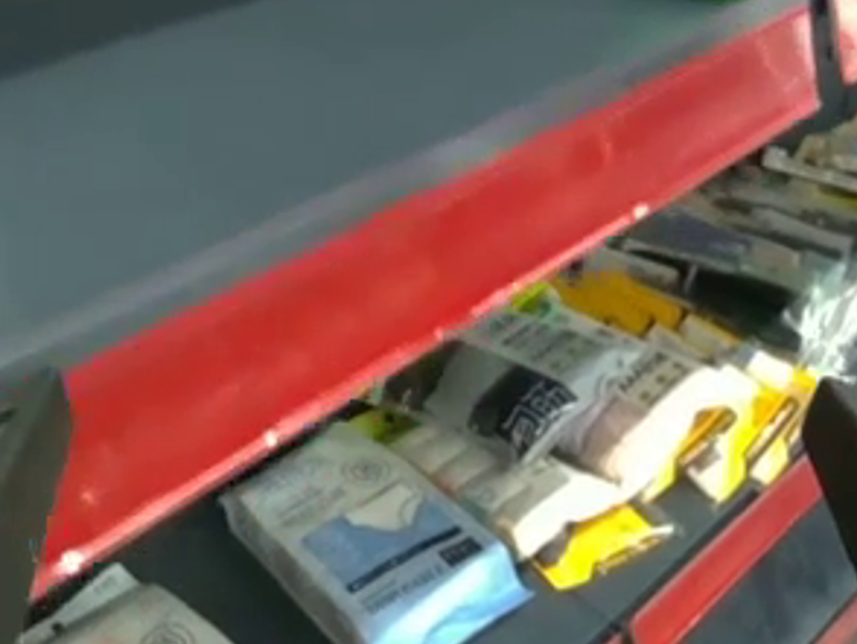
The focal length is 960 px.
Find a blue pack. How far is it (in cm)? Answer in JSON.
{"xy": [368, 546], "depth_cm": 64.5}
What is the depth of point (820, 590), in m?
1.122
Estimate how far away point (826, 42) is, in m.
0.373
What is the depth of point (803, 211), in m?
0.941
